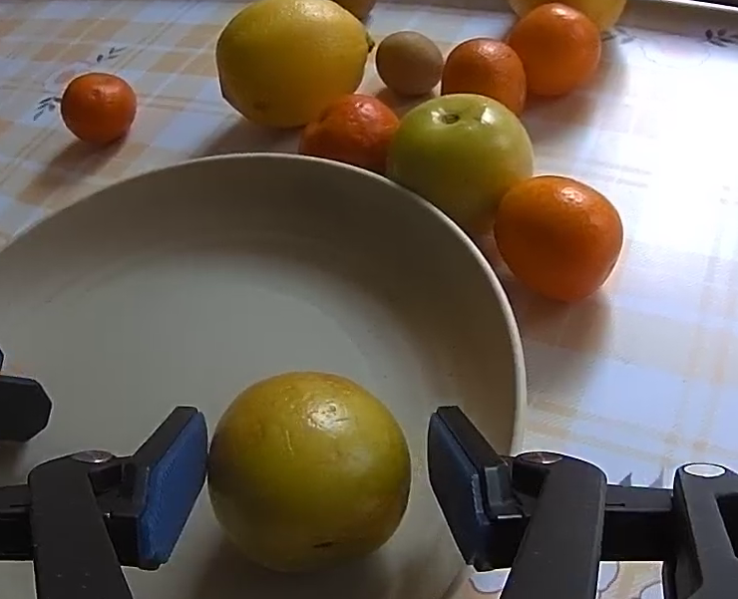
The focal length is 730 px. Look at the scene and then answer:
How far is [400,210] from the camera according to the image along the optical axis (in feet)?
0.745

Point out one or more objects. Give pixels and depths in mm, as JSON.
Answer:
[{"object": "yellow-green orange", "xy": [310, 470], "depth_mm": 130}, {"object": "apple", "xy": [460, 161], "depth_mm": 223}, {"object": "big lemon", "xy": [293, 59], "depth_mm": 275}]

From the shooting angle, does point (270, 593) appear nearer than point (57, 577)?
No

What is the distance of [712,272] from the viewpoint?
220mm

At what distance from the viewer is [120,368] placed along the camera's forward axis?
234 millimetres

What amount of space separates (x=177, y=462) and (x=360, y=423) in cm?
3.7

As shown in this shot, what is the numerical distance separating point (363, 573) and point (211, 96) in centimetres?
24.3

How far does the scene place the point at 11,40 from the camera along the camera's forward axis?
1.454 feet

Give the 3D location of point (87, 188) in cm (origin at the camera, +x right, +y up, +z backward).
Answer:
(-12.4, 4.8, -31.1)

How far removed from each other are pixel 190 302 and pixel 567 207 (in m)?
0.126

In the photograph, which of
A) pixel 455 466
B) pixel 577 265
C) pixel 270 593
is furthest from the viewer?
pixel 577 265

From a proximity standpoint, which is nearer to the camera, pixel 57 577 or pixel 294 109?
pixel 57 577

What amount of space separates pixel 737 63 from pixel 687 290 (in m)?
0.138

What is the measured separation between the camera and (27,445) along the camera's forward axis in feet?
0.711

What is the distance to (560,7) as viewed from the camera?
0.277 metres

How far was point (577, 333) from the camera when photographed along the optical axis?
217 millimetres

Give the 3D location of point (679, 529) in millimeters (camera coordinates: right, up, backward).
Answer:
(38, -29, -83)

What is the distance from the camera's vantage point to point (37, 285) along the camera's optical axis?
0.824 feet
